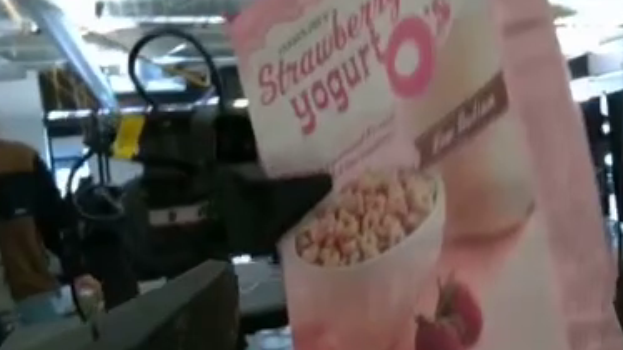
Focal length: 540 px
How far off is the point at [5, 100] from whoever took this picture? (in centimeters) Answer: About 510.8 centimeters.
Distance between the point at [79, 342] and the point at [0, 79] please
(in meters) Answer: My estimate is 5.769 meters.
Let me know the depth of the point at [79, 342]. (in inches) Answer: 2.8 inches or so.
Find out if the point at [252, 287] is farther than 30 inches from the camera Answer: Yes
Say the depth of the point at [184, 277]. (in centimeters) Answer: Depth: 9.4 centimeters.
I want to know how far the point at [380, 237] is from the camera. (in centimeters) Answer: It's about 26.7 centimeters away.
